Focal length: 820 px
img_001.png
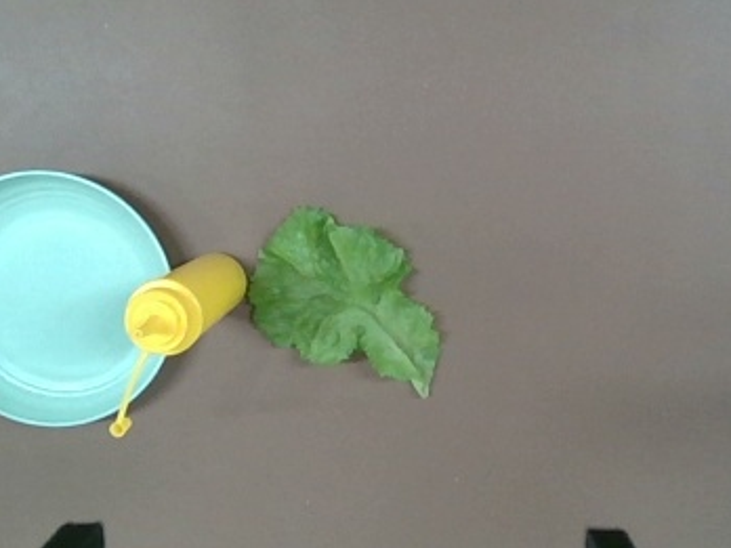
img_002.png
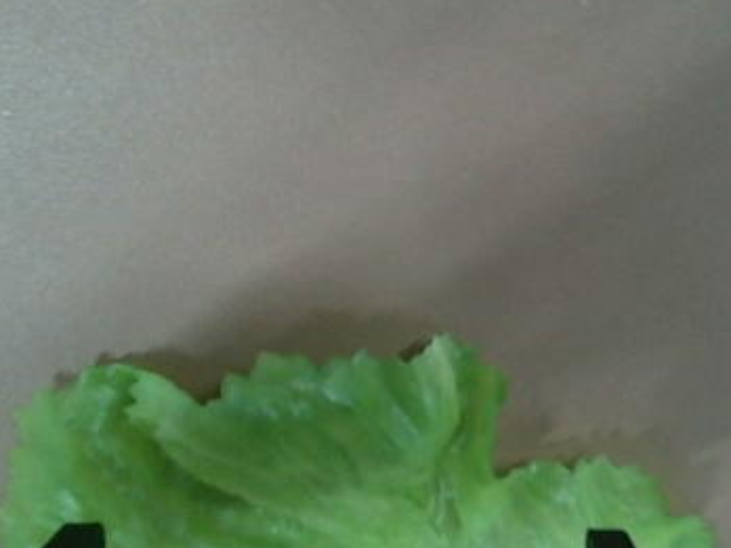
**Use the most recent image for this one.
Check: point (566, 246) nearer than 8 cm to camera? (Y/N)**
N

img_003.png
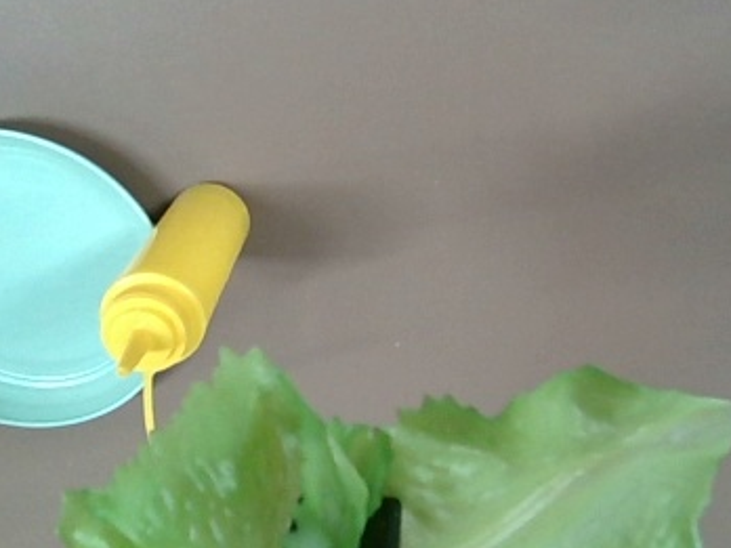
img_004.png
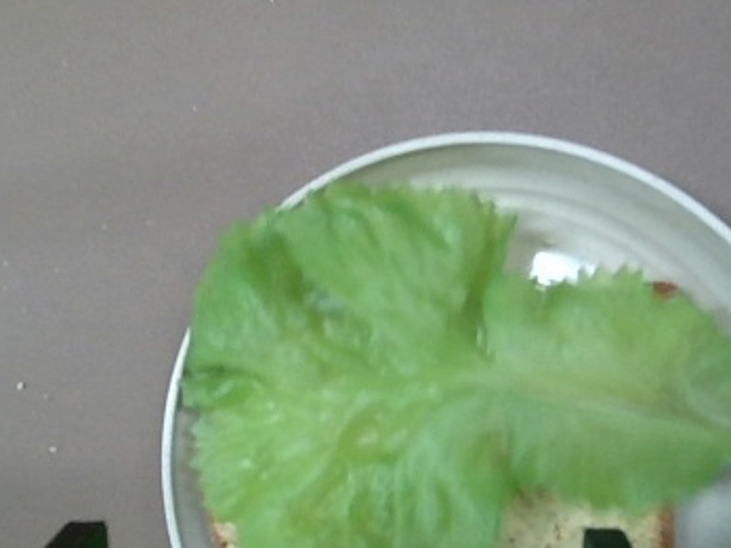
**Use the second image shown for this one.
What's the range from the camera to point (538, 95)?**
15.6 cm

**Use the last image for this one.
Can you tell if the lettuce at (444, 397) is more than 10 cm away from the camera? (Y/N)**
Y

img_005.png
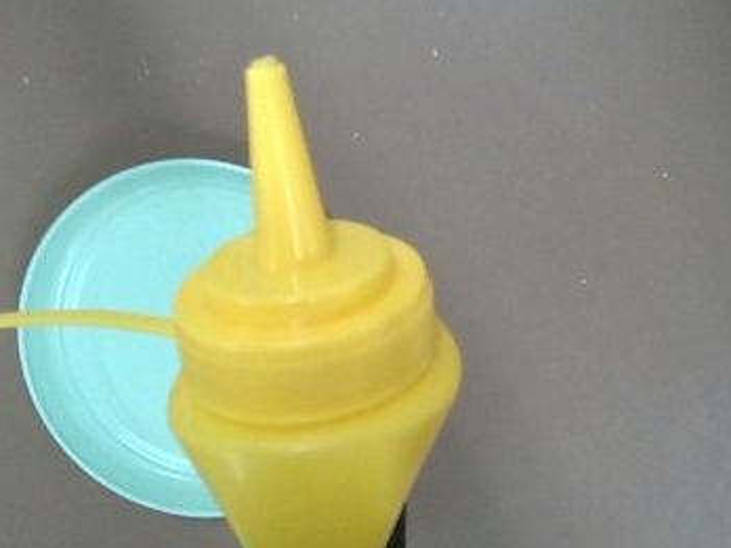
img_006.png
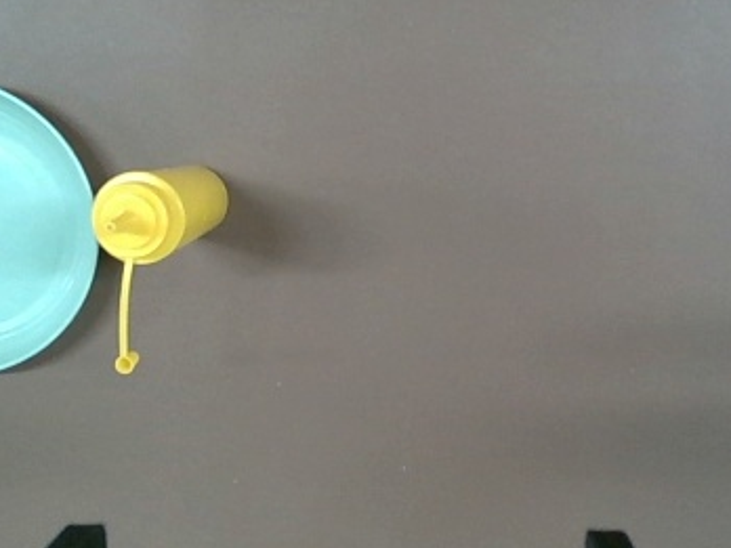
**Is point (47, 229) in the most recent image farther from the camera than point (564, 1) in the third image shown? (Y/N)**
Y

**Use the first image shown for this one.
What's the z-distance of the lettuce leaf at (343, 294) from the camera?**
62.5 cm

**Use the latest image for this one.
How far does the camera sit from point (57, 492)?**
60.0 cm

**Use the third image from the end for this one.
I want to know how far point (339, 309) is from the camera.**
22.8 cm

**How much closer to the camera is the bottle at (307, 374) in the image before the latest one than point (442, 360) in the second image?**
4.5 cm

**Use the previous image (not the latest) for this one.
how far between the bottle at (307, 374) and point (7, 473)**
44.9 cm

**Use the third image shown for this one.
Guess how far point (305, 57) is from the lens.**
45.3 cm

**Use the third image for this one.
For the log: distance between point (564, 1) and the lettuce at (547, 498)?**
34.4 cm

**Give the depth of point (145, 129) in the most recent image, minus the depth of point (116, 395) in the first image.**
-9.6 cm

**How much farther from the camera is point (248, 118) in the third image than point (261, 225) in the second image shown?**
30.6 cm

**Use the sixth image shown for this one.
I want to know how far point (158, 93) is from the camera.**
54.4 cm

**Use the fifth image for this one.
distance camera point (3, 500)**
50.5 cm

